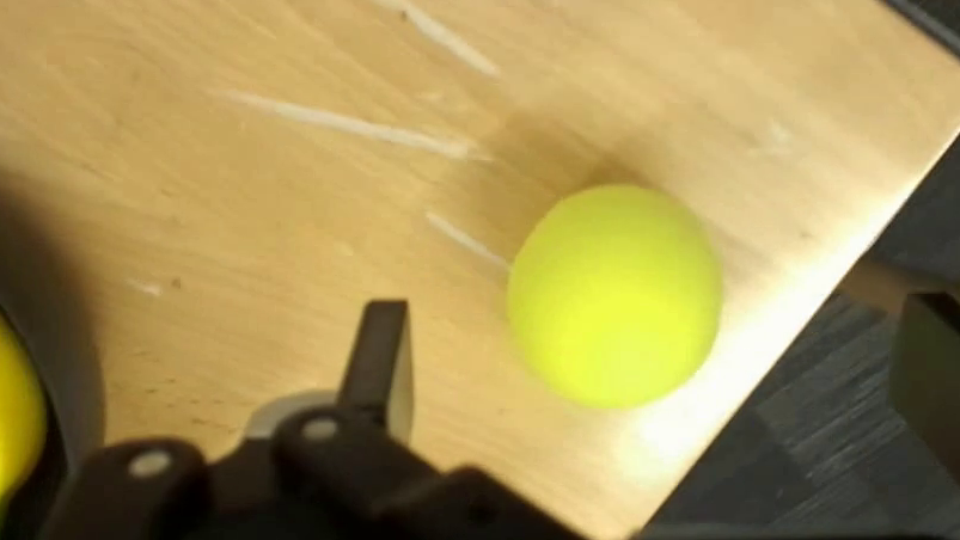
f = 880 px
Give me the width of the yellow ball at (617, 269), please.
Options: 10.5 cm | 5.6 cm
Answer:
5.6 cm
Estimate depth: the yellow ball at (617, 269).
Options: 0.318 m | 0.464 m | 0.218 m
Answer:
0.218 m
